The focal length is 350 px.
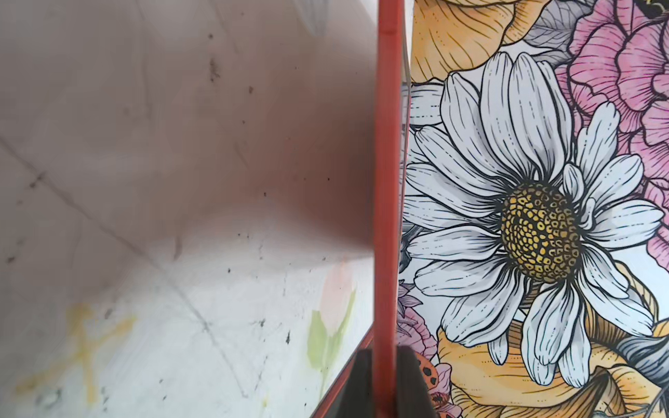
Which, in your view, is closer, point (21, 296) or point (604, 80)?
point (21, 296)

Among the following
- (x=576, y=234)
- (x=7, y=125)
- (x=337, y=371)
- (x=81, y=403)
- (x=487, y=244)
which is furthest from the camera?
(x=487, y=244)

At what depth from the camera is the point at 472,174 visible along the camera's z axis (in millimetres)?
366

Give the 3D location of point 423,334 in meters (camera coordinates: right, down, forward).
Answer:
(0.116, 0.149, 0.454)

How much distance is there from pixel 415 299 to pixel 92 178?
0.401 meters

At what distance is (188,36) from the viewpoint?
112 millimetres

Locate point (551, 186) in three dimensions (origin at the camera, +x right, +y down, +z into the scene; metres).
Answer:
(0.223, -0.021, 0.329)

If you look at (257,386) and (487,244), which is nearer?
(257,386)

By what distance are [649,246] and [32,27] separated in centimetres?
43.2

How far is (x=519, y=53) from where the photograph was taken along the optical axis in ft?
1.021

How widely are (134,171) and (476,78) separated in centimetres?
32.9

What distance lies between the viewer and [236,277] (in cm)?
14.9

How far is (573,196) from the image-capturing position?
0.320 m

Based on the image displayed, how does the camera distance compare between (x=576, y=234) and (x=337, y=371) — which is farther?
(x=576, y=234)

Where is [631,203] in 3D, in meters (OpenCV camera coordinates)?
(0.285, -0.004, 0.296)

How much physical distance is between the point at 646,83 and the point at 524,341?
282 mm

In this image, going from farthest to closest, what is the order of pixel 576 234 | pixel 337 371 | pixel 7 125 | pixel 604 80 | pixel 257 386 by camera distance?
pixel 576 234, pixel 604 80, pixel 337 371, pixel 257 386, pixel 7 125

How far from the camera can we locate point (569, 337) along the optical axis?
36.2 cm

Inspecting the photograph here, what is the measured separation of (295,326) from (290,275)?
28 mm

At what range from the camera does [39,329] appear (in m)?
0.096

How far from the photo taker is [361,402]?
77mm

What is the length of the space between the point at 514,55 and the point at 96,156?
13.66 inches

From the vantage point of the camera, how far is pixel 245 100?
0.443 ft
